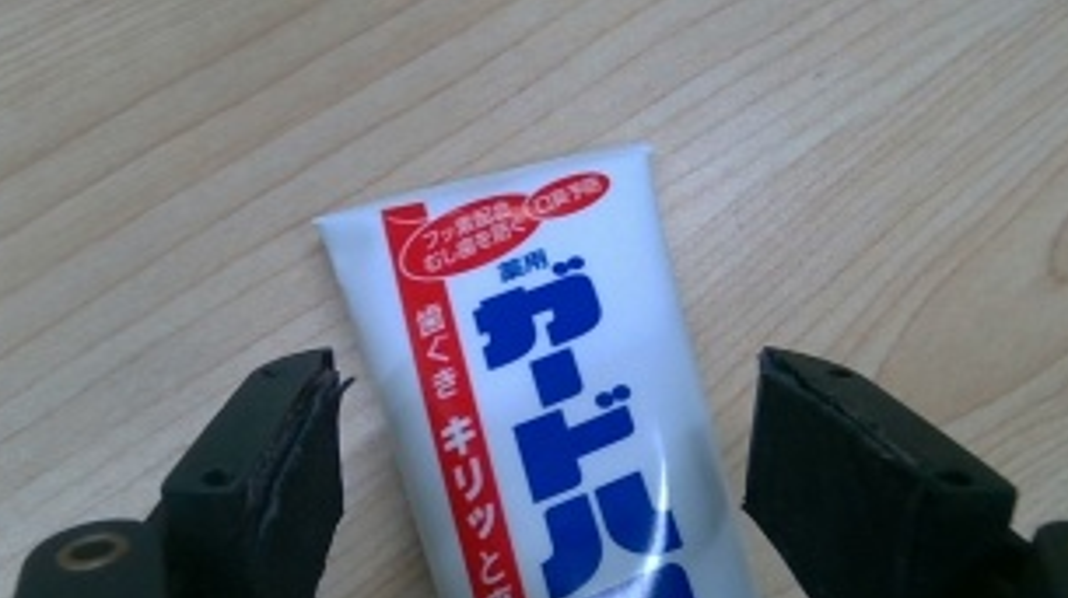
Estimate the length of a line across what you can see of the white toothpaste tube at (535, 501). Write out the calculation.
Real span ≈ 4.3 cm
Edge pixels: (422, 529), (711, 458)
Apparent span = √((711 − 422)² + (529 − 458)²) = 298 px
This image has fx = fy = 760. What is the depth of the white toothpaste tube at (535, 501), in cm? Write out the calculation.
Depth = focal length × real span / apparent span = 760 × 4.3 / 298 = 11.0 cm
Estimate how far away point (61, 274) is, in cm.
13.8
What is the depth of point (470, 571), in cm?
10.5
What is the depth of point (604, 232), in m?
0.122
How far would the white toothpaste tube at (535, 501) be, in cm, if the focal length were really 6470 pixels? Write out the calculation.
Depth = focal length × real span / apparent span = 6470 × 4.3 / 298 = 93.4 cm
